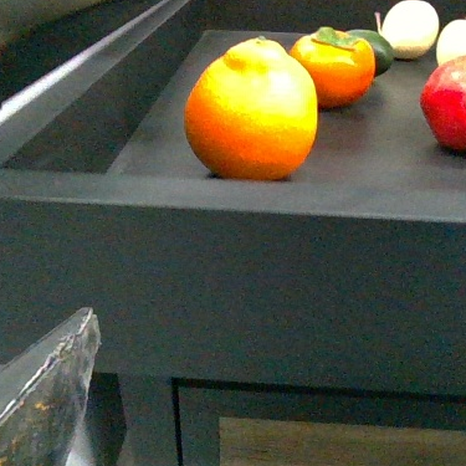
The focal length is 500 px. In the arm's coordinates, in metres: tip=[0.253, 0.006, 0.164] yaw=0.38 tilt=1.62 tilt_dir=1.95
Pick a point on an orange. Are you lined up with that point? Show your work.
Orange: at (251, 108)
Where the gripper would land if lowered vertically: (287, 401)
Error right in the image ≈ -0.007 m
Error up in the image ≈ 0.203 m
Image right, in the arm's axes = (cos(yaw), sin(yaw)) = (cos(0.38), sin(0.38)) = (0.929, 0.371)
Image up, in the arm's axes = (-sin(yaw), cos(yaw)) = (-0.371, 0.929)
Move = error right × image right + error up × image up = -0.007 × (0.929, 0.371) + 0.203 × (-0.371, 0.929) = (-0.082, 0.186) m
Goal = tip + move = (0.253, 0.006) + (-0.082, 0.186) = (0.171, 0.192) m
Distance to move = √((-0.082)² + 0.186²) = 0.203 m
Lined up (within 0.02 m)? 0.203 ≥ 0.02, so no
